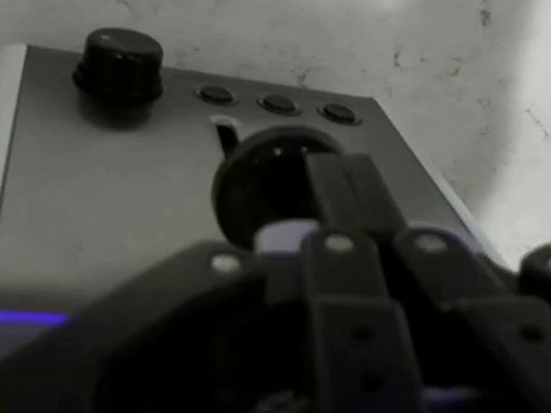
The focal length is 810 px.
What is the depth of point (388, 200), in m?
0.146
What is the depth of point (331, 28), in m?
0.318
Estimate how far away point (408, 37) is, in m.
0.324
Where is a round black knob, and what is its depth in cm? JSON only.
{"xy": [120, 66], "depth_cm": 25.4}
